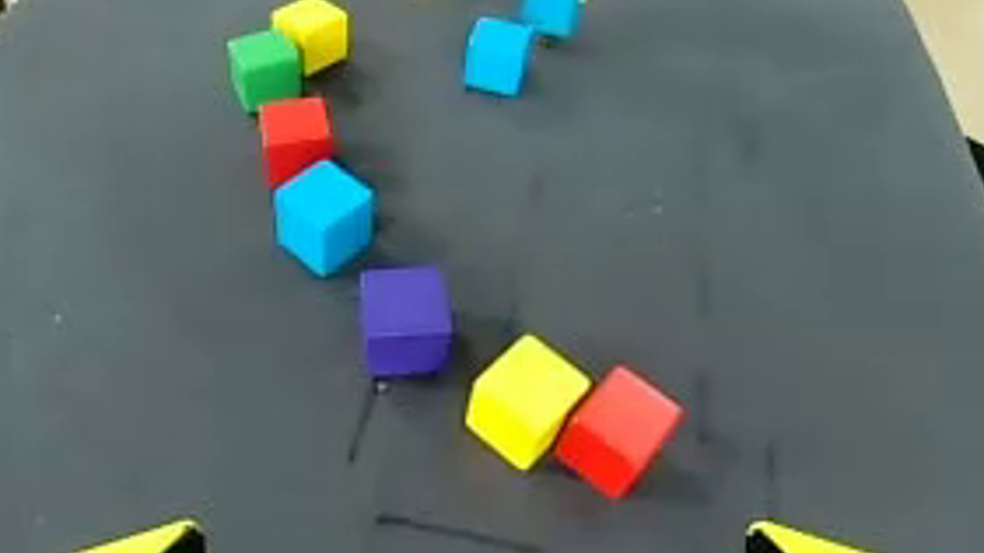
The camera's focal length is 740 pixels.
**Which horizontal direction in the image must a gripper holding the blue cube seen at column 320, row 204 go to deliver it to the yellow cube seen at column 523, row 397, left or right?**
Right

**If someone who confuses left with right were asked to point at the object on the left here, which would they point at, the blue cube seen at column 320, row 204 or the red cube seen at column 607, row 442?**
The red cube

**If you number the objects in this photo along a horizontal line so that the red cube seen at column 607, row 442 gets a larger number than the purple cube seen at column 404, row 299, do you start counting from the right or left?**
Left

